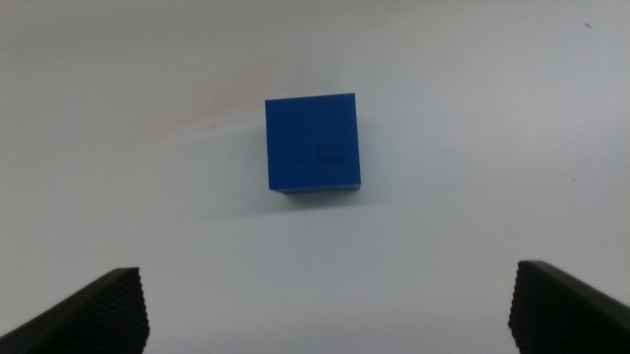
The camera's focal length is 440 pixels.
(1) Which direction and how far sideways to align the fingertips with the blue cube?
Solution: Left by 8mm
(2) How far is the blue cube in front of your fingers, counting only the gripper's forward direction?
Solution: 135mm
